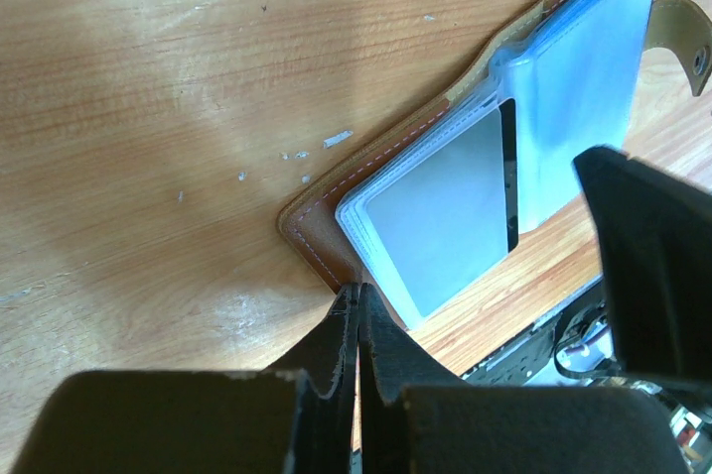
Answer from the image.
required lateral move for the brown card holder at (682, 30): Right
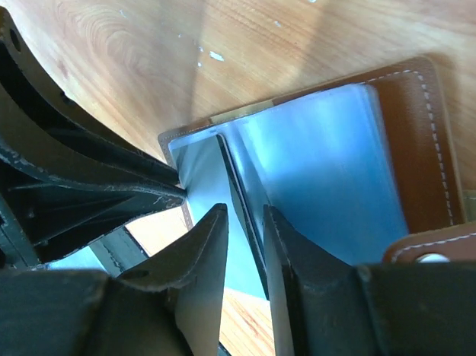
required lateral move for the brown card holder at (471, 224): Right
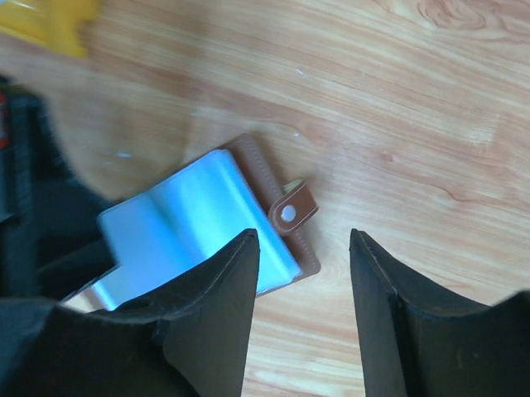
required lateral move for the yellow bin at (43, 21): Left
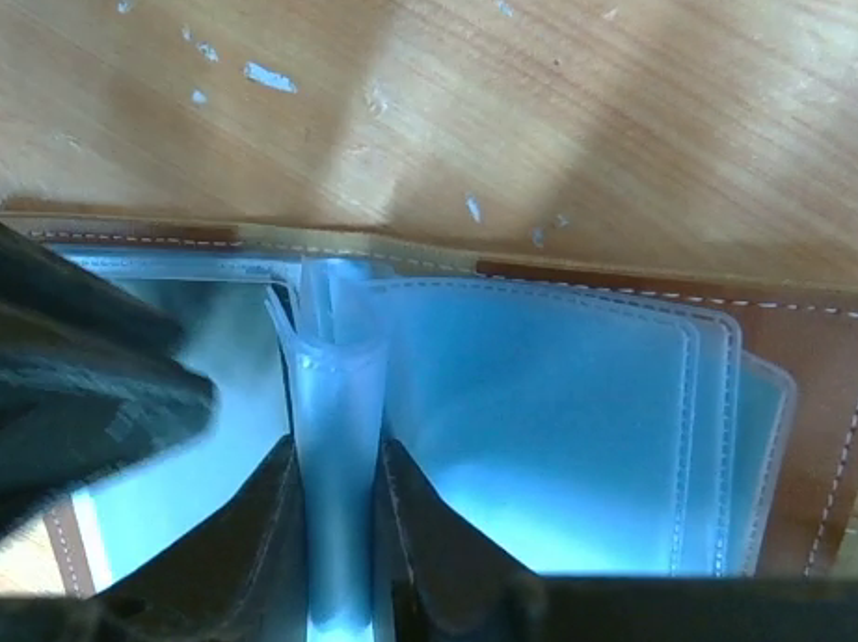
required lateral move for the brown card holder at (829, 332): Right
